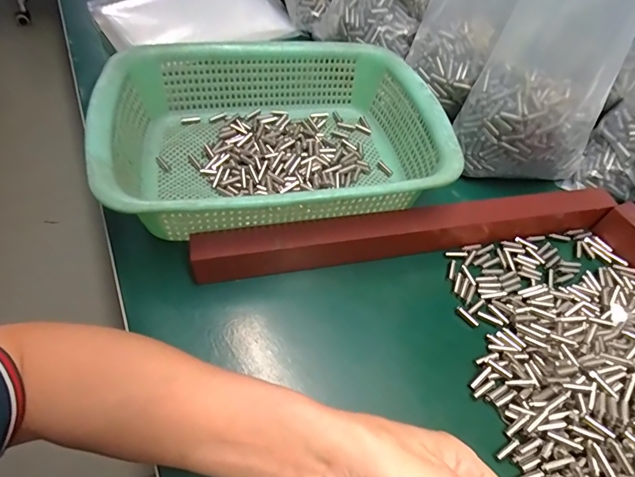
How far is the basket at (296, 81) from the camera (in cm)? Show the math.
Edges: (84, 143), (456, 136)
Real span ~ 34.6 cm
Span in pixels = sqrt((456 - 84)**2 + (143 - 136)**2) = 372 px
Focal length ~ 390 px
Depth = focal length * real span / span in pixels = 390 * 34.6 / 372 = 36.3 cm
